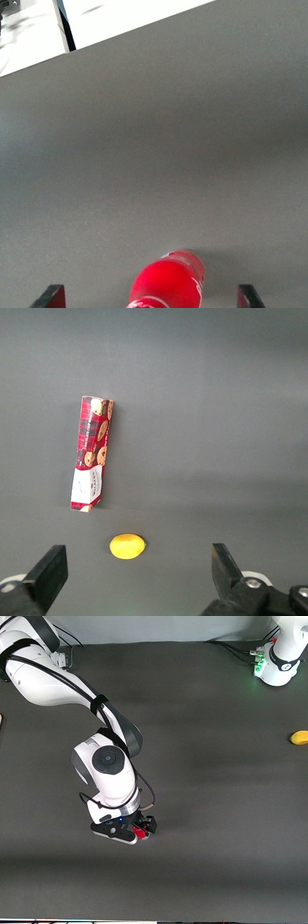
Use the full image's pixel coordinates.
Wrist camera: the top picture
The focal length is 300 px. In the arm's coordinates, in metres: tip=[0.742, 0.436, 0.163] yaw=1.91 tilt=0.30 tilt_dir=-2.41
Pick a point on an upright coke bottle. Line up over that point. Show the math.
Upright coke bottle: pixel (168, 302)
Spot straight below the gripper: (159, 279)
Gap right in the picture ~ 0.008 m
Gap up in the picture ~ -0.010 m
Picture right, in the arm's axes = (cos(yaw), sin(yaw)) = (cos(1.91), sin(1.91)) = (-0.333, 0.943)
Picture up, in the arm's axes = (-sin(yaw), cos(yaw)) = (-0.943, -0.333)
Move = gap right * picture right + gap up * picture up = 0.008 * (-0.333, 0.943) + (-0.010) * (-0.943, -0.333) = (0.007, 0.011) m
New position = tip + move = (0.742, 0.436) + (0.007, 0.011) = (0.749, 0.447) m
Length of the move = sqrt(0.007**2 + 0.011**2) = 0.013 m
Lined up already (within 0.02 m)? 0.013 < 0.02, so yes
